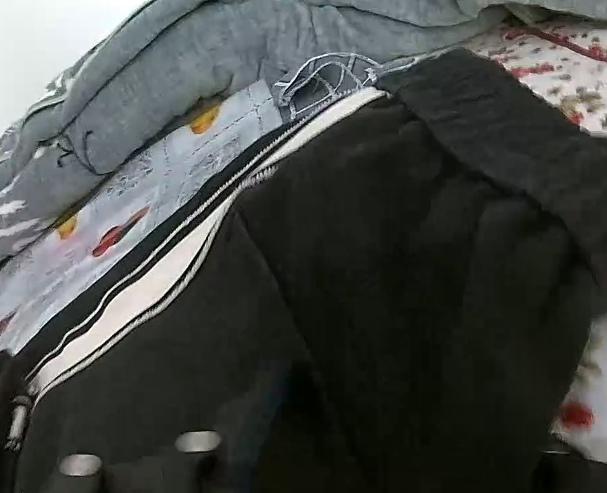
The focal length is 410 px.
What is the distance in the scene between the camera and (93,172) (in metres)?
0.47

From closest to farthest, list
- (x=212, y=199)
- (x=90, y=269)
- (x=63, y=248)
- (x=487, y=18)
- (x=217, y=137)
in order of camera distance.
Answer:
1. (x=212, y=199)
2. (x=487, y=18)
3. (x=90, y=269)
4. (x=217, y=137)
5. (x=63, y=248)

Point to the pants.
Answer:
(400, 272)

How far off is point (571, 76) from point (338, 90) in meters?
0.21

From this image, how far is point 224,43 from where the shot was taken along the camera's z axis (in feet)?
1.30

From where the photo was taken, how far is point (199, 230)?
0.720 feet

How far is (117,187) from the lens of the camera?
1.593 ft

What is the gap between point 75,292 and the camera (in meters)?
0.36

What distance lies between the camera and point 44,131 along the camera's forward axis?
451 millimetres

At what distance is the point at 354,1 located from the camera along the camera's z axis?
0.35m

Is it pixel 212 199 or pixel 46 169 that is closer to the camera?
pixel 212 199

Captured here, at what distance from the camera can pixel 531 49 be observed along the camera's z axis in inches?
10.70

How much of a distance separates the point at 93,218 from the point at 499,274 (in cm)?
49.9

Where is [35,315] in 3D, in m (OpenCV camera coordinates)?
(-0.311, 0.074, 0.395)

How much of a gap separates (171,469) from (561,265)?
10.1 centimetres

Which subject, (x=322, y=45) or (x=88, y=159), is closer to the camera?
(x=322, y=45)

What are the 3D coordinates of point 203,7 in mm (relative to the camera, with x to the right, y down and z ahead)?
(-117, -253, 380)

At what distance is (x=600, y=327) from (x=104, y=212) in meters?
0.51
